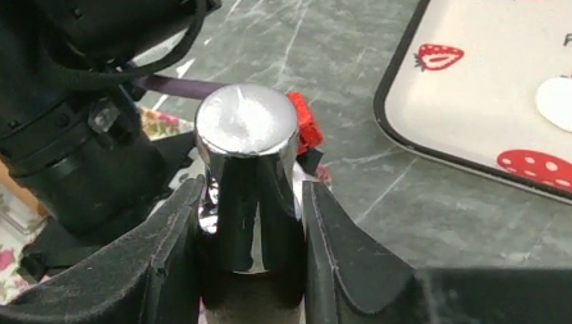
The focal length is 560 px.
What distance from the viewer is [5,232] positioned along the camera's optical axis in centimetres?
40.8

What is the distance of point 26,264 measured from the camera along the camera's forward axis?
0.266m

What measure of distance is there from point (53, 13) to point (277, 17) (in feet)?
1.109

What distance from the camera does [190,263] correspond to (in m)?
0.115

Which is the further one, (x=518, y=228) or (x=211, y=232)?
(x=518, y=228)

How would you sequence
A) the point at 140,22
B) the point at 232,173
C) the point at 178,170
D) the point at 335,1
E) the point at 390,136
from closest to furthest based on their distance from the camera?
the point at 232,173, the point at 140,22, the point at 178,170, the point at 390,136, the point at 335,1

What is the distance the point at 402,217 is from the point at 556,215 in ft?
0.336

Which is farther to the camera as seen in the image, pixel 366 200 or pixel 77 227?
pixel 366 200

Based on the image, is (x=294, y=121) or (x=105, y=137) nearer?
(x=294, y=121)

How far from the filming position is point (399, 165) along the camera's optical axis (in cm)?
41.3

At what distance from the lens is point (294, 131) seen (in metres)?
0.099

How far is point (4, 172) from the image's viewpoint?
408 millimetres

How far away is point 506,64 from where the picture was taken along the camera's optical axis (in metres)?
0.453

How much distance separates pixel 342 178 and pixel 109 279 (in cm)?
33.6

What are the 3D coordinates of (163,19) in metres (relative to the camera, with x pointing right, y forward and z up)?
(-0.047, 0.208, 0.054)

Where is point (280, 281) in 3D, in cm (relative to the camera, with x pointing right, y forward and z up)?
(-0.1, 12.1, -2.5)

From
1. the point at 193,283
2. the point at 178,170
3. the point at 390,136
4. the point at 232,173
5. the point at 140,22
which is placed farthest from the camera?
the point at 390,136

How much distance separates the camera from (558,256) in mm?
363

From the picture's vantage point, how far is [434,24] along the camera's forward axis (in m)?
0.485

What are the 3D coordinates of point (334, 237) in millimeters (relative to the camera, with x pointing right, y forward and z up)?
(9, 102, -14)

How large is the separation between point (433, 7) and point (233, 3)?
7.47 inches

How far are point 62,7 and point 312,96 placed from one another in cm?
28.1

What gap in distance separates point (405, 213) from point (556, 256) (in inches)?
3.90
